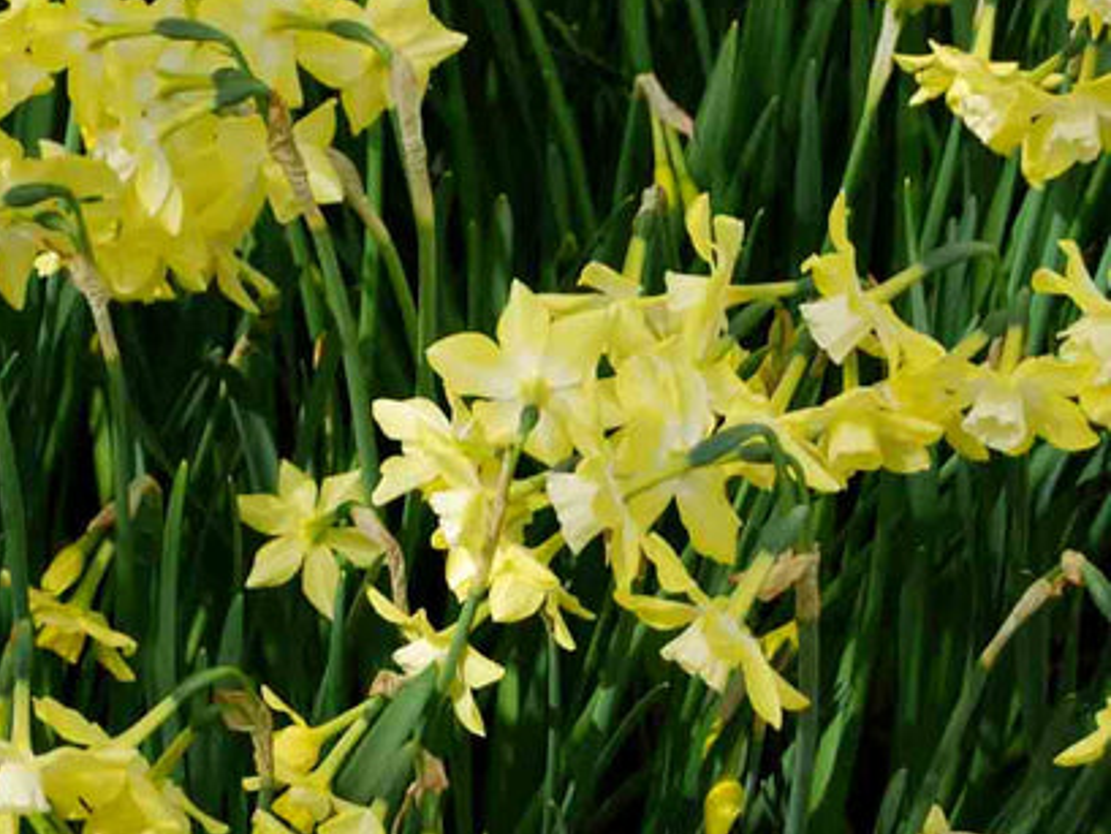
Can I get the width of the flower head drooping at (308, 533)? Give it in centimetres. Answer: 4.9 centimetres
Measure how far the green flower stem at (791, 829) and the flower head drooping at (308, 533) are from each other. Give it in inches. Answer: 6.8 inches
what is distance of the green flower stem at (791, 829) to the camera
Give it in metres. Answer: 1.084 metres
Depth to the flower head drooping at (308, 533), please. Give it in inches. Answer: 43.9 inches
